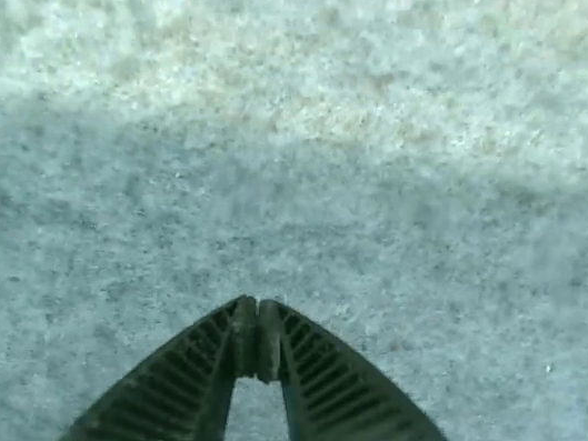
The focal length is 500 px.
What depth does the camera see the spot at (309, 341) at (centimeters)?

The spot at (309, 341) sits about 10.8 cm away.

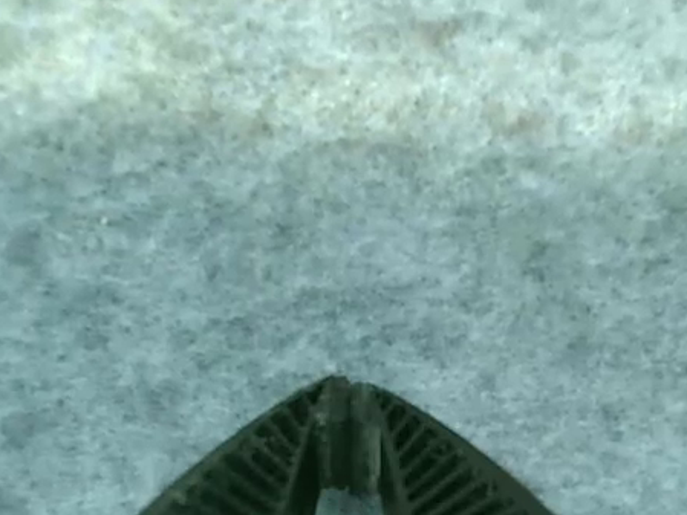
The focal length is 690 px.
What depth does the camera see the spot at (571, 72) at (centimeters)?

The spot at (571, 72) sits about 11.1 cm away.

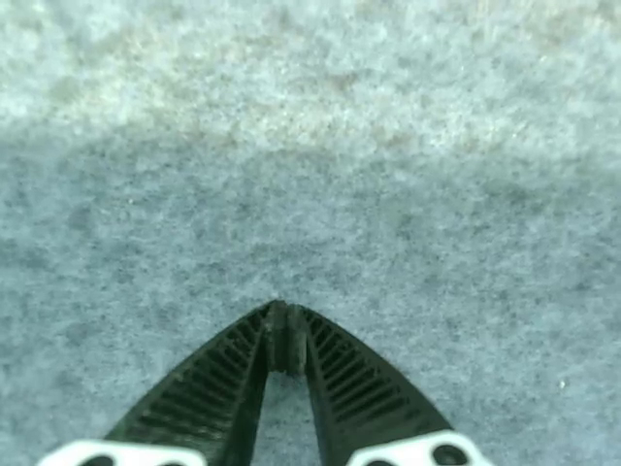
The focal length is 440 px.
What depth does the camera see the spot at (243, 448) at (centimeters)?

The spot at (243, 448) sits about 8.5 cm away.

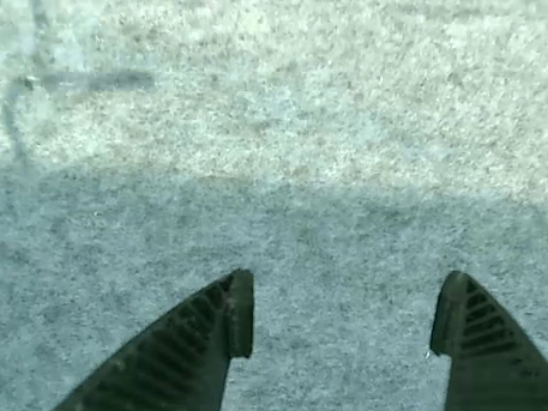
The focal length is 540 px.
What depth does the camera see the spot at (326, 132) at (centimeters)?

The spot at (326, 132) sits about 18.1 cm away.

